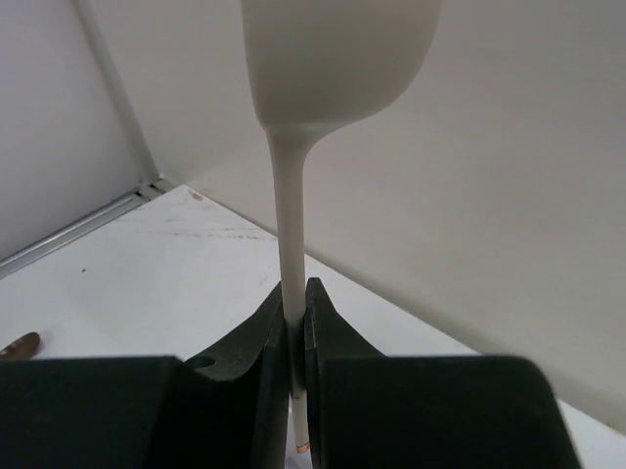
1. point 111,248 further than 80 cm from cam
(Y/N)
N
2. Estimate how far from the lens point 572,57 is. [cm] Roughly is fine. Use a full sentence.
Seen from the camera, point 572,57 lies at a depth of 20 cm.
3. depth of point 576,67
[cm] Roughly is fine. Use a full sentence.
The camera is separated from point 576,67 by 21 cm.
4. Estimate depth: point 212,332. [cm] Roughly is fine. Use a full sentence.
The camera is separated from point 212,332 by 42 cm.
